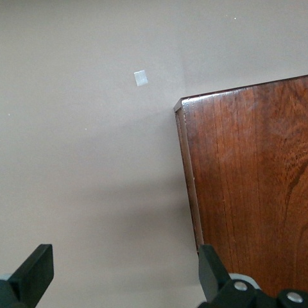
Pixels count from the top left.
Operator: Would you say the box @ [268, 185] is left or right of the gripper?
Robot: Right.
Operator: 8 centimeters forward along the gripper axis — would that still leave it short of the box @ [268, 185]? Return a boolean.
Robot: True
